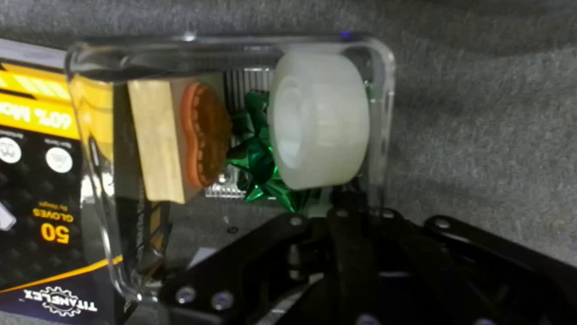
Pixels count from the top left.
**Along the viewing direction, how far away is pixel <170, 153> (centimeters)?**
13.6

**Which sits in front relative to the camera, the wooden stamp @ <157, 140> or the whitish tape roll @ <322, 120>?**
whitish tape roll

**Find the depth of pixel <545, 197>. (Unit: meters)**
0.186

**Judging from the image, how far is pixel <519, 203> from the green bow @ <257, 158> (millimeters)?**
150

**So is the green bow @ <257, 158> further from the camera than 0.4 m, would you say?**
No.

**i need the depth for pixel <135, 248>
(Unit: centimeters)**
17.2

